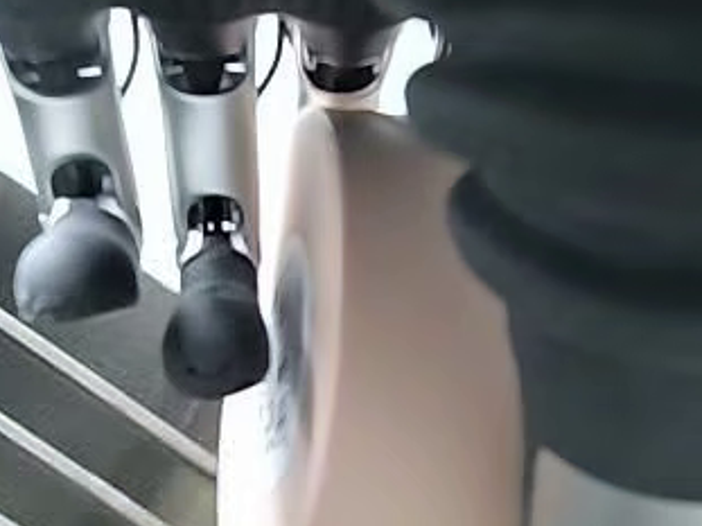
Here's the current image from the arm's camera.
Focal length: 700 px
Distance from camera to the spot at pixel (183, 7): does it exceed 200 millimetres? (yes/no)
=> no
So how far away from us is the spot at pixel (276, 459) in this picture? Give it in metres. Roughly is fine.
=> 0.12
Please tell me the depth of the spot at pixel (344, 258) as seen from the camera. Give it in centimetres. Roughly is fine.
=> 10
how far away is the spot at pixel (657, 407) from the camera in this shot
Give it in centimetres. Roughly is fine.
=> 7
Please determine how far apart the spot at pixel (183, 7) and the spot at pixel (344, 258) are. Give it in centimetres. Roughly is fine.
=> 4
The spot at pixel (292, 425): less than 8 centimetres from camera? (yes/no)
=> no
